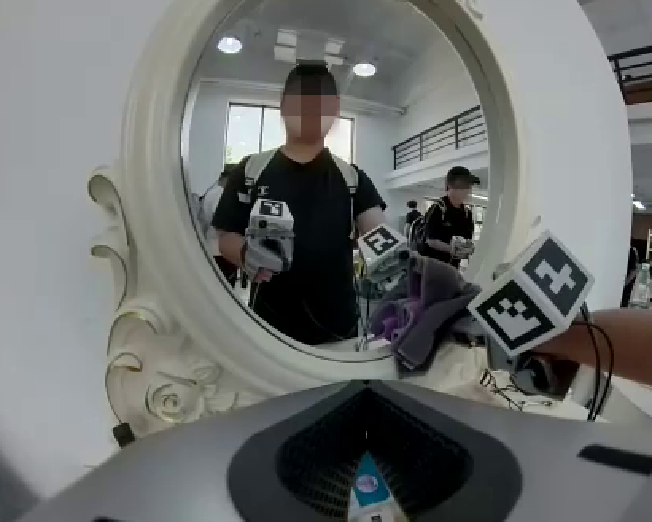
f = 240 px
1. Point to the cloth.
[422, 317]
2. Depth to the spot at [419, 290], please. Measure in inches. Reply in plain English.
I'd estimate 11.9 inches.
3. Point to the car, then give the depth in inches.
No car in view, so I can't say.
